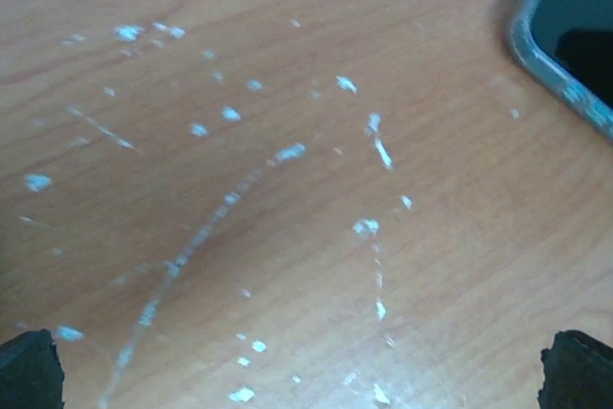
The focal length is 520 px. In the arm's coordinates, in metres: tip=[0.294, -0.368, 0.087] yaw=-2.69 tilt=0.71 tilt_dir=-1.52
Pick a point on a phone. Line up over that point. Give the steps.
Phone: at (596, 34)
Where the gripper would land: (227, 331)
Gap right in the picture ~ 0.153 m
Gap up in the picture ~ 0.118 m
Picture right, in the arm's axes = (cos(yaw), sin(yaw)) = (cos(-2.69), sin(-2.69)) = (-0.900, -0.436)
Picture up, in the arm's axes = (-sin(yaw), cos(yaw)) = (0.436, -0.900)
Move = gap right * picture right + gap up * picture up = 0.153 * (-0.900, -0.436) + 0.118 * (0.436, -0.900) = (-0.086, -0.173) m
Target = tip + move = (0.294, -0.368) + (-0.086, -0.173) = (0.208, -0.541) m
Distance to move = sqrt((-0.086)**2 + (-0.173)**2) = 0.193 m
Lined up to begin with (within 0.02 m)? 0.193 >= 0.02, so no
